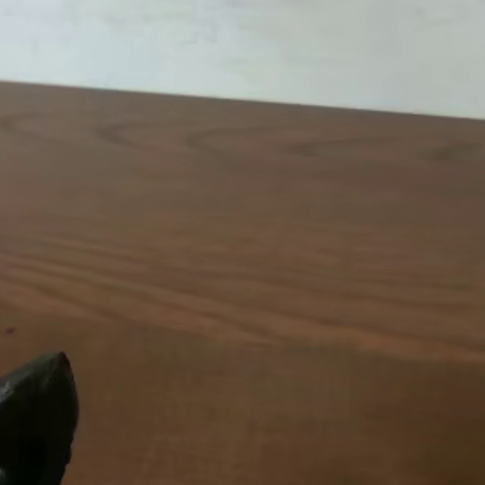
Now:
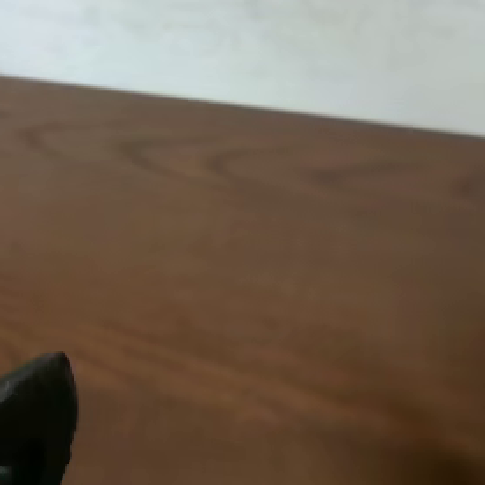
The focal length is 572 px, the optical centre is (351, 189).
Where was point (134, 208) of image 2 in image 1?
[110, 175]
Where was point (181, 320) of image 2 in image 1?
[157, 261]
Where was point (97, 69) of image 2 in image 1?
[76, 67]
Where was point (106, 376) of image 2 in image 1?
[77, 308]
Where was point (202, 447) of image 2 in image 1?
[178, 364]
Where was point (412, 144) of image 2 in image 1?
[387, 124]
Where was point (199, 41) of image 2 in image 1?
[178, 33]
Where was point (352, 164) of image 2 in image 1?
[329, 139]
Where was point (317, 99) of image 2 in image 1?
[293, 87]
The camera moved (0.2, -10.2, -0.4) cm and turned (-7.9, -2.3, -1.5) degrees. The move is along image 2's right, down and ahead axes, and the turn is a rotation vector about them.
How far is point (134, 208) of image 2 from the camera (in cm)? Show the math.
Match in image 1: (110, 175)
Lens distortion: small
With the camera's turn undone = (110, 175) rotated by (7.9, 2.3, 1.5) degrees = (135, 90)
Shift in y = 90 - 208 = -118 px
Pixels from centre = 90 - 189 = -99 px
Depth = (focal length * move down - pixels from centre * move ahead) / shift = (572 * (-10.2) - (-99) * (-0.4)) / (-118) = (-5834.4 - 39.6) / (-118) = -5874 / (-118) = 49.8 cm
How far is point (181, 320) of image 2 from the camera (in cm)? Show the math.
Match in image 1: (157, 261)
Lens distortion: small
With the camera's turn undone = (157, 261) rotated by (7.9, 2.3, 1.5) degrees = (183, 177)
Shift in y = 177 - 320 = -143 px
Pixels from centre = 177 - 189 = -12 px
Depth = (focal length * move down - pixels from centre * move ahead) / shift = (572 * (-10.2) - (-12) * (-0.4)) / (-143) = (-5834.4 - 4.8) / (-143) = -5839.2 / (-143) = 40.8 cm
